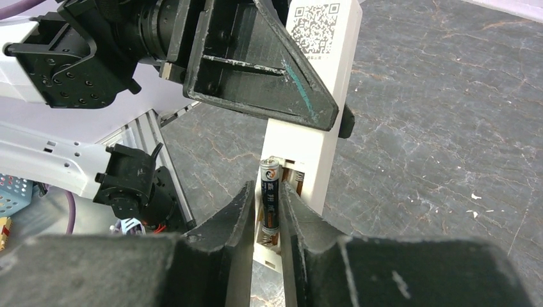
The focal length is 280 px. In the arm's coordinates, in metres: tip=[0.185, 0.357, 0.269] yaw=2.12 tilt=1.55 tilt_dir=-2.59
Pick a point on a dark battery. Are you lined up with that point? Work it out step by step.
Dark battery: pixel (270, 169)
Going straight down, the gripper lands at: (267, 185)
Offset right in the picture ~ 0.004 m
Offset up in the picture ~ 0.003 m
Picture right, in the arm's axes = (cos(yaw), sin(yaw)) = (cos(2.12), sin(2.12)) = (-0.522, 0.853)
Picture up, in the arm's axes = (-sin(yaw), cos(yaw)) = (-0.853, -0.522)
Move = offset right * picture right + offset up * picture up = 0.004 * (-0.522, 0.853) + 0.003 * (-0.853, -0.522) = (-0.005, 0.002) m
Goal = tip + move = (0.185, 0.357) + (-0.005, 0.002) = (0.180, 0.359) m
Distance to move = sqrt((-0.005)**2 + 0.002**2) = 0.005 m
Lined up (within 0.02 m)? 0.005 < 0.02, so yes
